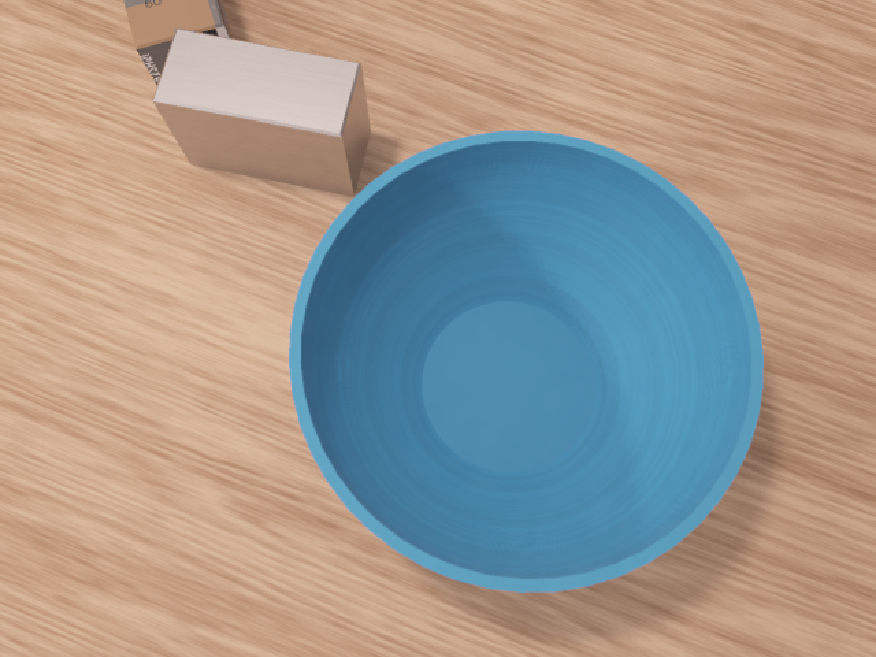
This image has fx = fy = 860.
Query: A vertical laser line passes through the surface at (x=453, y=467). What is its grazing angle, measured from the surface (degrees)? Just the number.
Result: 48
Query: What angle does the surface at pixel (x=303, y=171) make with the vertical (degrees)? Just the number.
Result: 0
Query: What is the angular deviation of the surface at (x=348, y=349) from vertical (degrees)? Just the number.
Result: 32
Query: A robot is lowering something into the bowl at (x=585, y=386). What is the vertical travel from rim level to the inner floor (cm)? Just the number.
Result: 5.6
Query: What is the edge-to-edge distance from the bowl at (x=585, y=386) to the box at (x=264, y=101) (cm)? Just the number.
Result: 2.4
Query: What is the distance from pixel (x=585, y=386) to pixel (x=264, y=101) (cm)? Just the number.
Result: 14.1
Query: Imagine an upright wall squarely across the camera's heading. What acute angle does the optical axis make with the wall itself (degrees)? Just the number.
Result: 15
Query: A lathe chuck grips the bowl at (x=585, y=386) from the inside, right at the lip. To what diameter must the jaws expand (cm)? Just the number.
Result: 12.5
